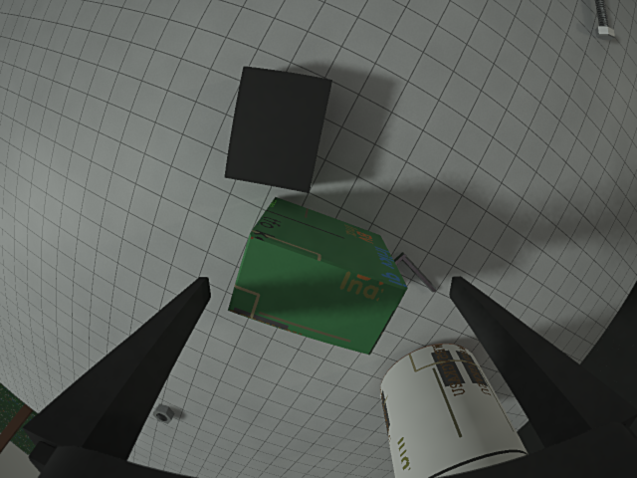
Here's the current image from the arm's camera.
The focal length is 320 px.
The spot at pixel column 198, row 143 sits 15.5 cm from the camera.
From the viewpoint of this photo, the can at column 444, row 414 is 13.7 cm away.
The distance from the camera to the bolt at column 603, row 26 comes out to 11.2 cm.
